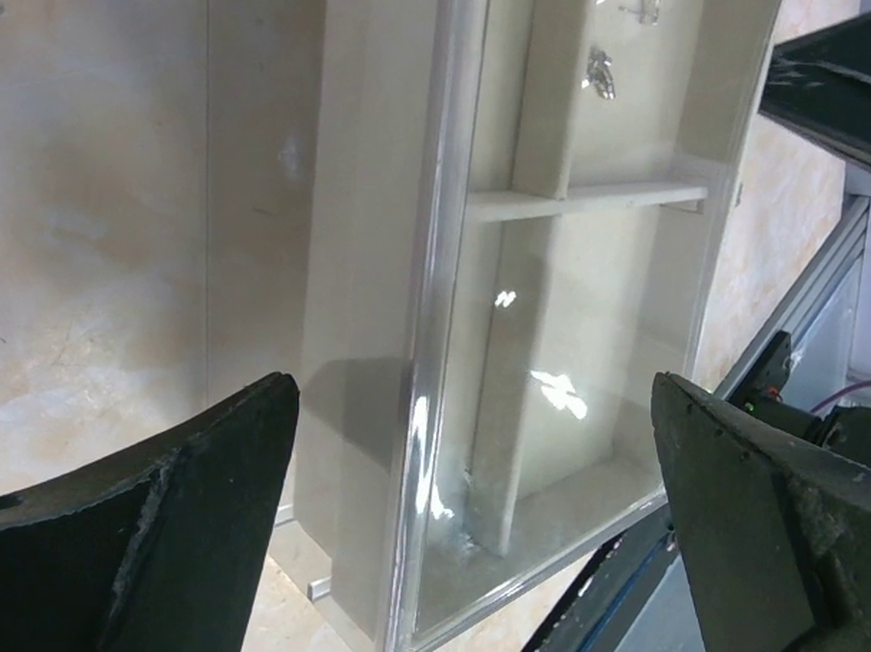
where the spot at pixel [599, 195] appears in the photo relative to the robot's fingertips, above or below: Above.
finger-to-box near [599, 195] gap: 0.077 m.
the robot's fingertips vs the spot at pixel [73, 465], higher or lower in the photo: Higher.
